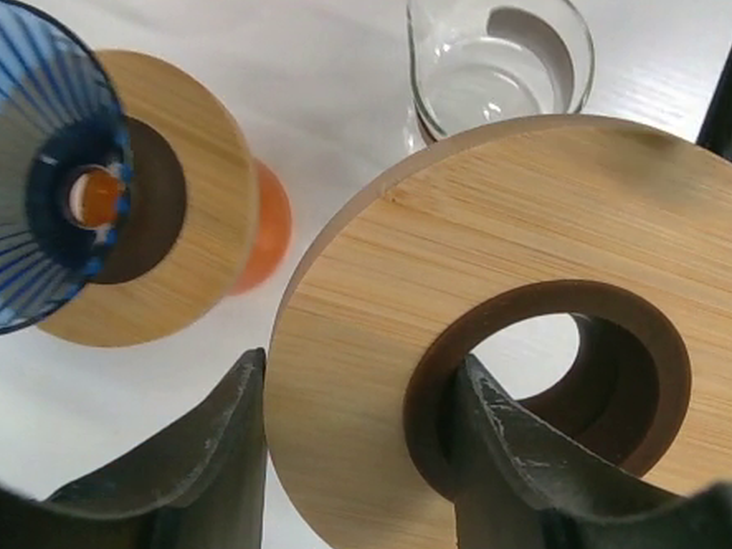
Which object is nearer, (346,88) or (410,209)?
(410,209)

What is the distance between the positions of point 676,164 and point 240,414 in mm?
90

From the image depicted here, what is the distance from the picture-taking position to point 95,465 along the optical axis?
1.333 ft

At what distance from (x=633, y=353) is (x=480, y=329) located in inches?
1.47

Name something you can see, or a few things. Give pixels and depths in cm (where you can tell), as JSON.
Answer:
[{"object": "wooden ring", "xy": [584, 252]}, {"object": "wooden stand", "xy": [195, 240], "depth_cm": 25.7}]

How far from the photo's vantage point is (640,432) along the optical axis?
14.2cm

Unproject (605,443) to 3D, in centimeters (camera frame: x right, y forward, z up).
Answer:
(5.5, 14.7, -3.9)

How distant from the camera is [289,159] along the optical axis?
1.300 ft

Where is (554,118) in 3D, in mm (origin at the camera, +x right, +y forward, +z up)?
(35, 121, 29)

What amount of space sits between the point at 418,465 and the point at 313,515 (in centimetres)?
2.8

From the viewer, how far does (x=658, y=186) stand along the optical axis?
120 mm

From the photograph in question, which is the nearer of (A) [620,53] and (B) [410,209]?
(B) [410,209]

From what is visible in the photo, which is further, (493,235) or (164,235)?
(164,235)

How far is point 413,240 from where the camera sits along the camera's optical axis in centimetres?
12.1

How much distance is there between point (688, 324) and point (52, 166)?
0.23 m

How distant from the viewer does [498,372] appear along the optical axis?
385mm

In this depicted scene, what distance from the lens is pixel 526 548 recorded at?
0.06 meters

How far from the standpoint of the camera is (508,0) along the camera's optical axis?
10.15 inches
